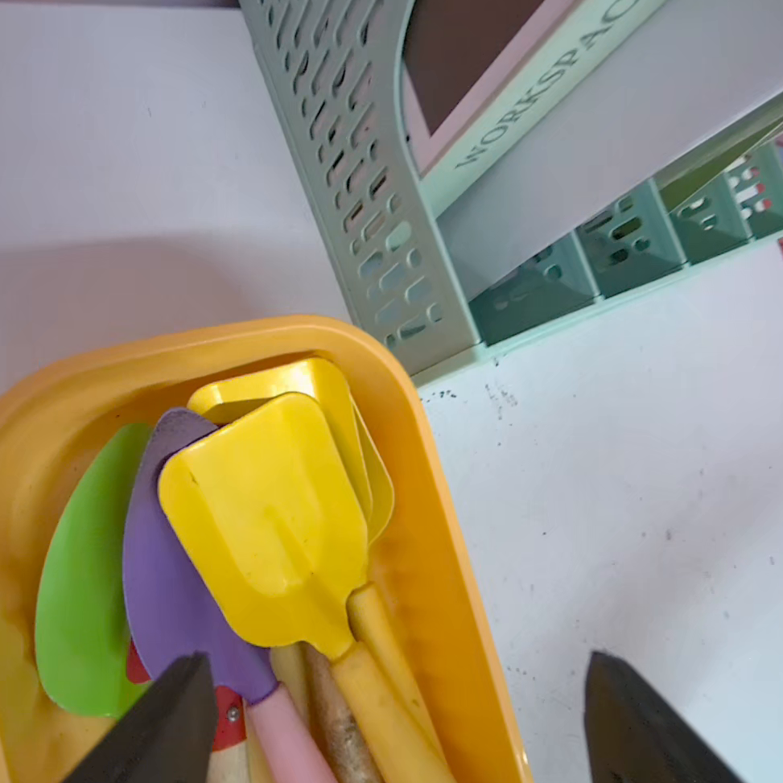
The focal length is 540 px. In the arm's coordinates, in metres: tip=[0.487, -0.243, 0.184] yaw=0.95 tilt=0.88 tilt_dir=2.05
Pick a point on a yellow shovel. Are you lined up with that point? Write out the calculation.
Yellow shovel: pixel (269, 520)
Where the gripper would land if lowered vertically: (234, 618)
Error right in the picture: about 0.012 m
Error up in the picture: about 0.035 m
Picture right, in the arm's axes = (cos(yaw), sin(yaw)) = (cos(0.95), sin(0.95)) = (0.582, 0.813)
Picture up, in the arm's axes = (-sin(yaw), cos(yaw)) = (-0.813, 0.582)
Move = error right * picture right + error up * picture up = 0.012 * (0.582, 0.813) + 0.035 * (-0.813, 0.582) = (-0.021, 0.030) m
Target = tip + move = (0.487, -0.243) + (-0.021, 0.030) = (0.466, -0.213) m
Distance to move = sqrt((-0.021)^2 + 0.030^2) = 0.037 m
Lined up (within 0.02 m)? 0.037 >= 0.02, so no
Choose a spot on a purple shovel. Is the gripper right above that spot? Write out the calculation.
Purple shovel: pixel (171, 578)
Where the gripper would land if lowered vertically: (234, 618)
Error right in the picture: about -0.023 m
Error up in the picture: about 0.014 m
Picture right, in the arm's axes = (cos(yaw), sin(yaw)) = (cos(0.95), sin(0.95)) = (0.582, 0.813)
Picture up, in the arm's axes = (-sin(yaw), cos(yaw)) = (-0.813, 0.582)
Move = error right * picture right + error up * picture up = -0.023 * (0.582, 0.813) + 0.014 * (-0.813, 0.582) = (-0.025, -0.011) m
Target = tip + move = (0.487, -0.243) + (-0.025, -0.011) = (0.462, -0.254) m
Distance to move = sqrt((-0.025)^2 + (-0.011)^2) = 0.027 m
Lined up (within 0.02 m)? 0.027 >= 0.02, so no
